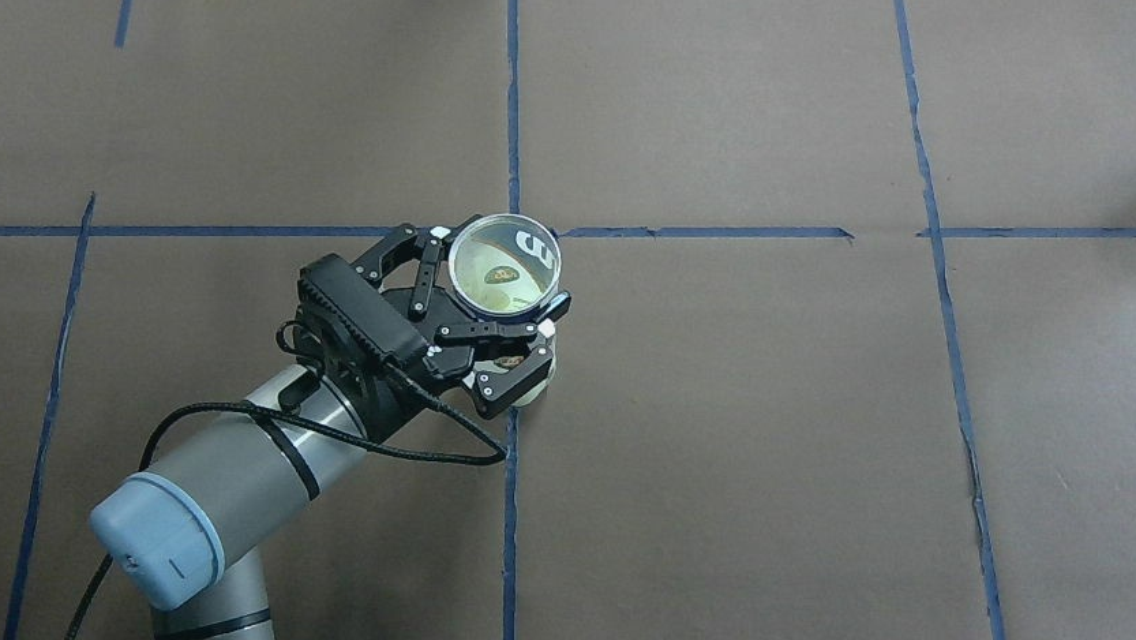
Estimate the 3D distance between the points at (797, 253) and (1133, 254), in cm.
31.6
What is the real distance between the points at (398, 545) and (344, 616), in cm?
7.0
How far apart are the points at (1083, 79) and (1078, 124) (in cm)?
6.3
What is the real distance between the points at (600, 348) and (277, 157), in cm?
36.7
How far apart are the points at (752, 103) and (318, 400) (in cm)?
58.0
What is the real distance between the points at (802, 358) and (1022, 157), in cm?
31.6
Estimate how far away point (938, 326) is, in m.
0.863
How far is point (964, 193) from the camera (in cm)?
91.8
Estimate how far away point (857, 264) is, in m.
0.891
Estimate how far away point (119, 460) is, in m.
0.817
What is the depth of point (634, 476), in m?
0.818
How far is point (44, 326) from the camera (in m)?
0.858
